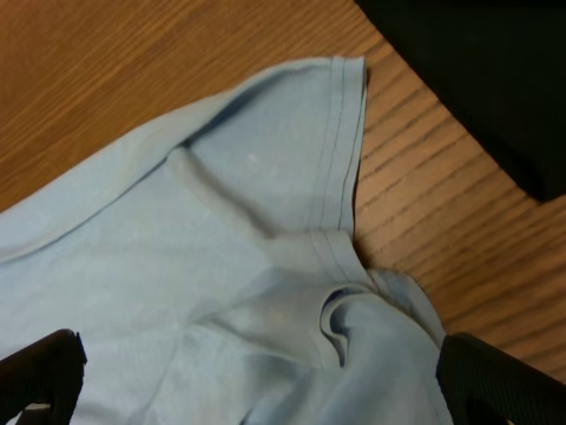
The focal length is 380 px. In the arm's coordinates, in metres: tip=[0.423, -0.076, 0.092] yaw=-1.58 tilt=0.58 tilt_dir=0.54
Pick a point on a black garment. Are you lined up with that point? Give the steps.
Black garment: pixel (527, 65)
Going straight down, the gripper lands at: (322, 296)
Gap right in the image ≈ 0.087 m
Gap up in the image ≈ 0.102 m
Image right, in the arm's axes = (cos(yaw), sin(yaw)) = (cos(-1.58), sin(-1.58)) = (-0.009, -1.000)
Image up, in the arm's axes = (-sin(yaw), cos(yaw)) = (1.000, -0.009)
Move = gap right × image right + gap up × image up = 0.087 × (-0.009, -1.000) + 0.102 × (1.000, -0.009) = (0.101, -0.088) m
Target = tip + move = (0.423, -0.076) + (0.101, -0.088) = (0.524, -0.164) m
Distance to move = √(0.101² + (-0.088)²) = 0.134 m
Lined up (within 0.02 m)? 0.134 ≥ 0.02, so no
